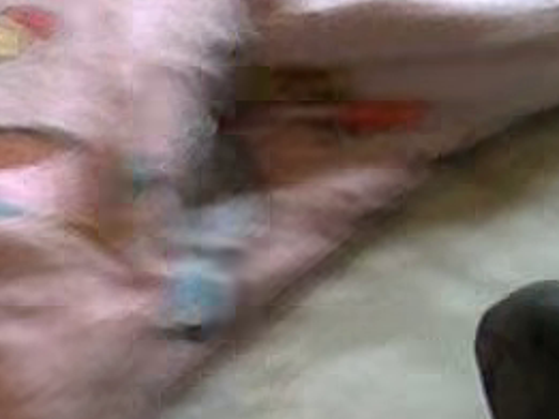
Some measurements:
### Can you estimate how far the surface at (283, 216) is from the surface at (474, 1)? I need it in inches.
~8 in

### the camera and the surface at (474, 1) more than 58 in apart? (yes/no)
No

### How far from the camera would you say the surface at (382, 255) is? I need it in inches.
~23 in

### How far away from the viewer does the surface at (487, 131) sit? I need it in inches.
~26 in

### what depth is the surface at (410, 210) at
I need it in inches.
~24 in

### Give the 3D distance separating the surface at (382, 255) and the surface at (410, 210). I need it in inches.
~2 in

